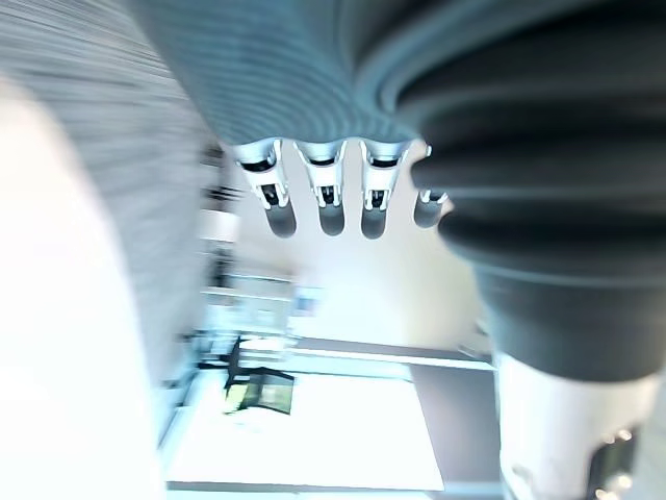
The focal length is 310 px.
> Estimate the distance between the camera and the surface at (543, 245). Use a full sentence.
The estimated depth of the surface at (543, 245) from the camera is 6 centimeters.
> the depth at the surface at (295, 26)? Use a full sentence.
The distance between the lens and the surface at (295, 26) is 6 centimeters.
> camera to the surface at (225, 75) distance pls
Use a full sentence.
The surface at (225, 75) appears at a camera distance of 8 centimeters.
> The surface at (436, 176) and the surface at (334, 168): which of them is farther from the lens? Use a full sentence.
From the camera's viewpoint, the farther of the surface at (436, 176) and the surface at (334, 168) is the surface at (334, 168).
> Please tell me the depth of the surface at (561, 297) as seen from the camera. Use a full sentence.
The estimated depth of the surface at (561, 297) from the camera is 7 centimeters.
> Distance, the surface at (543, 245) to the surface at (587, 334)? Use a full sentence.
Measured in 3D, the distance from the surface at (543, 245) to the surface at (587, 334) is 3 centimeters.
